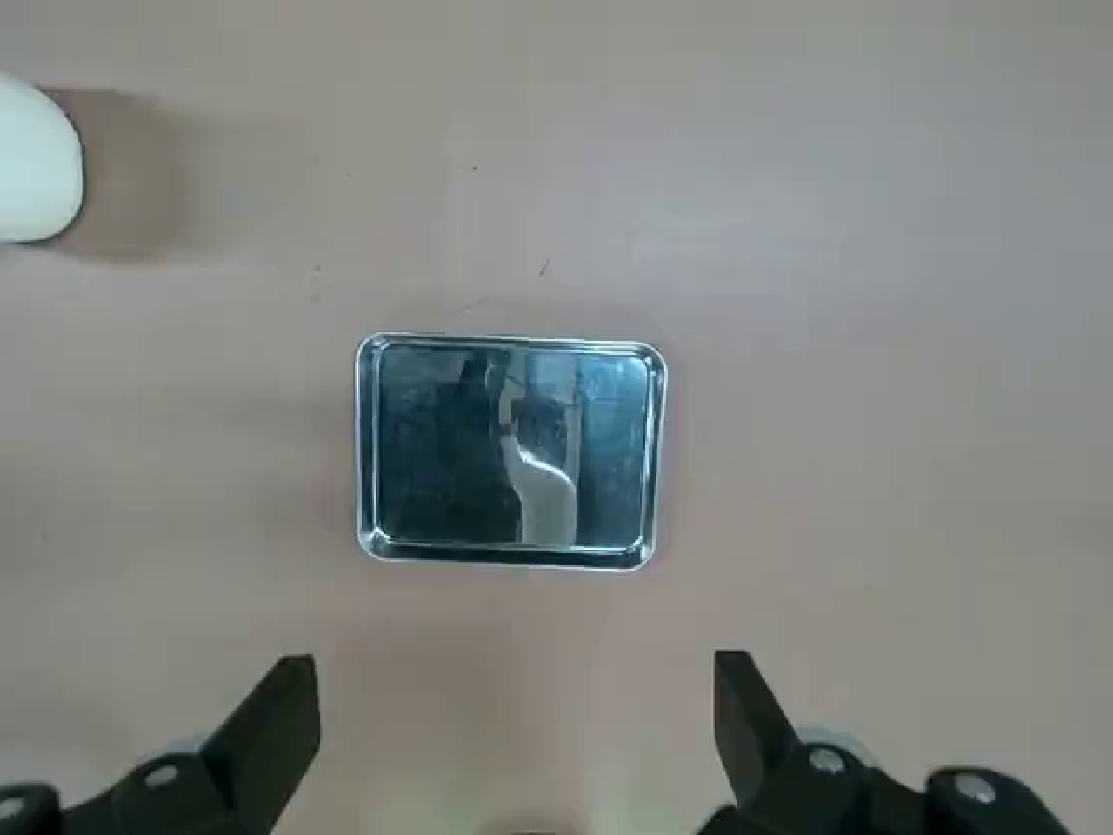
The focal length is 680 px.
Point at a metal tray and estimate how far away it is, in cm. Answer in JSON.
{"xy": [508, 451], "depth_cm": 59.7}
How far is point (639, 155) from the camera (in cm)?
55.9
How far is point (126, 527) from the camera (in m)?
0.616
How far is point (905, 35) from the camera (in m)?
0.541
